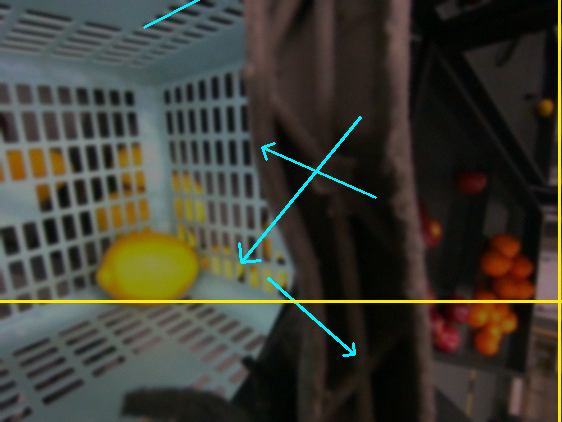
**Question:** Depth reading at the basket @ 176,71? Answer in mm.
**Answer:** Approximately 292 mm.

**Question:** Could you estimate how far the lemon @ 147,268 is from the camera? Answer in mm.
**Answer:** Approximately 290 mm.

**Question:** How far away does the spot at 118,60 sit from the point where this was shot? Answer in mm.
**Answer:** Approximately 271 mm.

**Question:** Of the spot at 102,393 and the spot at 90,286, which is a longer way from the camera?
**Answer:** The spot at 90,286.

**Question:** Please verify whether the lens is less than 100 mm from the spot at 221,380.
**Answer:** No.

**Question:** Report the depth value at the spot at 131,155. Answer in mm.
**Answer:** Approximately 306 mm.

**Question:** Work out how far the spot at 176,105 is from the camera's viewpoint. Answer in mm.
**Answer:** Approximately 310 mm.

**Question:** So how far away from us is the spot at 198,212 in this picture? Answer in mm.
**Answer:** Approximately 332 mm.

